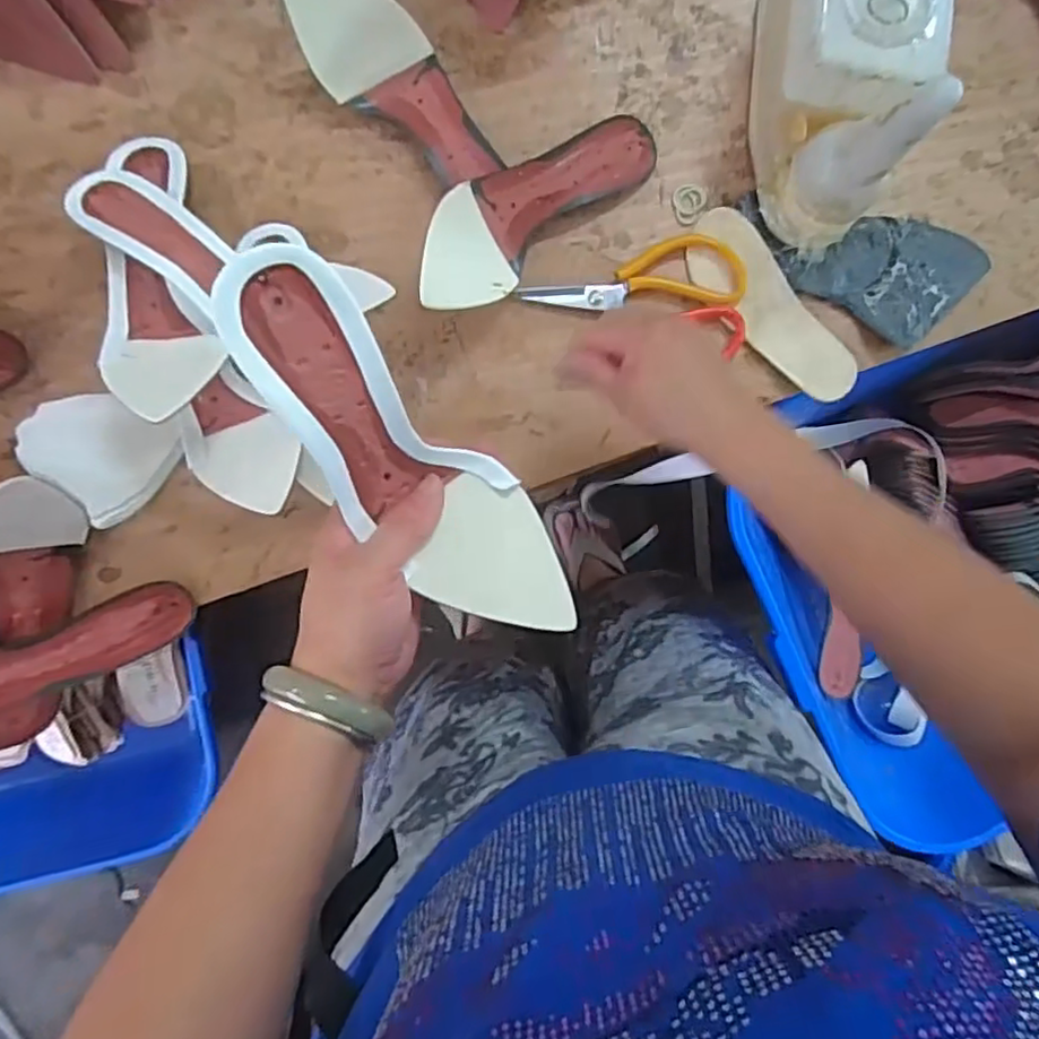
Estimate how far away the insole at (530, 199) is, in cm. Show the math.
Edge pixels: (420, 300), (635, 117)
Real size: about 21.5 cm
Apparent size = sqrt((635 - 420)^2 + (300 - 117)^2) = 282 px
Focal length: about 730 px
Depth = focal length * real size / apparent size = 730 * 21.5 / 282 = 55.7 cm
